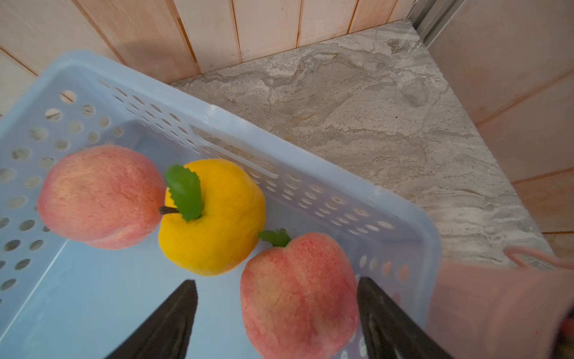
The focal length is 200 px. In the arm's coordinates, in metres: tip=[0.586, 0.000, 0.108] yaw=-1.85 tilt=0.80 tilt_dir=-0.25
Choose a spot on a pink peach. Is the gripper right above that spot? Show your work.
Pink peach: pixel (298, 295)
Spot straight below the gripper: (277, 285)
Error right in the picture ≈ 0.012 m
Error up in the picture ≈ -0.004 m
Picture right, in the arm's axes = (cos(yaw), sin(yaw)) = (cos(-1.85), sin(-1.85)) = (-0.276, -0.961)
Picture up, in the arm's axes = (-sin(yaw), cos(yaw)) = (0.961, -0.276)
Move = error right · picture right + error up · picture up = 0.012 · (-0.276, -0.961) + (-0.004) · (0.961, -0.276) = (-0.007, -0.010) m
New position = tip + move = (0.586, 0.000) + (-0.007, -0.010) = (0.579, -0.010) m
Length of the move = √((-0.007)² + (-0.010)²) = 0.012 m
Lined up (within 0.02 m)? 0.012 < 0.02, so yes
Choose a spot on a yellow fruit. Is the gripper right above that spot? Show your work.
Yellow fruit: pixel (217, 223)
Spot straight below the gripper: (277, 285)
Error right in the picture ≈ -0.035 m
Error up in the picture ≈ 0.032 m
Picture right, in the arm's axes = (cos(yaw), sin(yaw)) = (cos(-1.85), sin(-1.85)) = (-0.276, -0.961)
Picture up, in the arm's axes = (-sin(yaw), cos(yaw)) = (0.961, -0.276)
Move = error right · picture right + error up · picture up = -0.035 · (-0.276, -0.961) + 0.032 · (0.961, -0.276) = (0.040, 0.025) m
New position = tip + move = (0.586, 0.000) + (0.040, 0.025) = (0.626, 0.025) m
Length of the move = √(0.040² + 0.025²) = 0.047 m
Lined up (within 0.02 m)? 0.047 ≥ 0.02, so no
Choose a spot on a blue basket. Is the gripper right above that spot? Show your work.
Blue basket: pixel (326, 199)
Spot straight below the gripper: (277, 285)
Error right in the picture ≈ 0.032 m
Error up in the picture ≈ 0.048 m
Picture right, in the arm's axes = (cos(yaw), sin(yaw)) = (cos(-1.85), sin(-1.85)) = (-0.276, -0.961)
Picture up, in the arm's axes = (-sin(yaw), cos(yaw)) = (0.961, -0.276)
Move = error right · picture right + error up · picture up = 0.032 · (-0.276, -0.961) + 0.048 · (0.961, -0.276) = (0.037, -0.044) m
New position = tip + move = (0.586, 0.000) + (0.037, -0.044) = (0.623, -0.044) m
Length of the move = √(0.037² + (-0.044)²) = 0.057 m
Lined up (within 0.02 m)? 0.057 ≥ 0.02, so no
